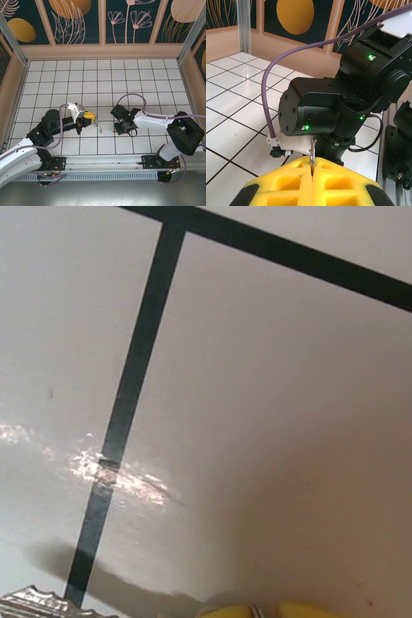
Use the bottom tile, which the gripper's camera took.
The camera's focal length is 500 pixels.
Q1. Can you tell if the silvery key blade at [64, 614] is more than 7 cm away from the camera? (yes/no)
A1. Yes

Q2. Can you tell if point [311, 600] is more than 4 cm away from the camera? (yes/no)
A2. Yes

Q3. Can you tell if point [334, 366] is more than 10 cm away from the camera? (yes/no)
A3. No

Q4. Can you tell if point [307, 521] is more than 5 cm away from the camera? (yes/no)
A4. Yes

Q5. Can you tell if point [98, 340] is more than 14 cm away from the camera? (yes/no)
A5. No

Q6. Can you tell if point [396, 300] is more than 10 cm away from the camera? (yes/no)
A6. No

